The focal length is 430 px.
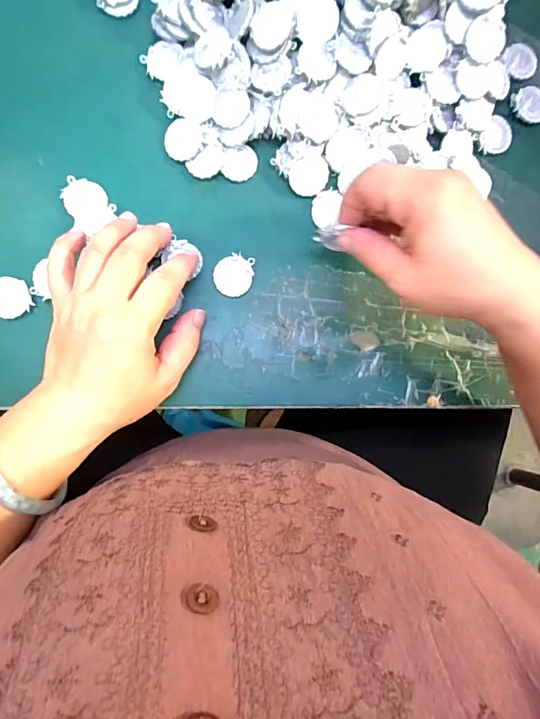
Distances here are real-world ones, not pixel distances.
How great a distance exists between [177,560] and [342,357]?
0.18m

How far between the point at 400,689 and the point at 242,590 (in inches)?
2.60

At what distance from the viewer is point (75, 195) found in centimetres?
29.7

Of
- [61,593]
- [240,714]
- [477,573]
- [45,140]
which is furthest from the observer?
[45,140]

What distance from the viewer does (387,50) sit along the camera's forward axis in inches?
11.99

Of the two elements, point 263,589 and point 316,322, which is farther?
point 316,322

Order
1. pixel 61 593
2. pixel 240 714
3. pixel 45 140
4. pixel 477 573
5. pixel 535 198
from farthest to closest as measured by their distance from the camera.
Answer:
pixel 535 198 > pixel 45 140 > pixel 477 573 > pixel 61 593 > pixel 240 714

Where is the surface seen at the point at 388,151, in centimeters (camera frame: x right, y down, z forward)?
(8.1, -14.3, 30.5)

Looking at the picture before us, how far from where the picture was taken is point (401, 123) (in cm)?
31.1

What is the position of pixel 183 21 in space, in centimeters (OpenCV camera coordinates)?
(-6.0, -23.2, 30.3)

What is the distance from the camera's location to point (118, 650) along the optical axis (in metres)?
0.15

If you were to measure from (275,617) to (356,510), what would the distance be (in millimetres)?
67

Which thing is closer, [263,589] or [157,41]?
[263,589]

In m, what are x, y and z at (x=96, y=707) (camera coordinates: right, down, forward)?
(-0.054, 0.108, 0.129)

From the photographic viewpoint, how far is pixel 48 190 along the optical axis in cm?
29.7

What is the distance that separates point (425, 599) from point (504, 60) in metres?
0.38

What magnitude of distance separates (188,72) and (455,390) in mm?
295

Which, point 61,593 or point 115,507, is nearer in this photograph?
point 61,593

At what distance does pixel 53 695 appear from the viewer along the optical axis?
13.1 centimetres

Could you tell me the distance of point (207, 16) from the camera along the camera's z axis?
1.001ft

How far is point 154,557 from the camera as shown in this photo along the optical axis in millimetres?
179

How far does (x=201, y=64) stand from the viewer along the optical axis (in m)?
0.30

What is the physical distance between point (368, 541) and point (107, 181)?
282 millimetres
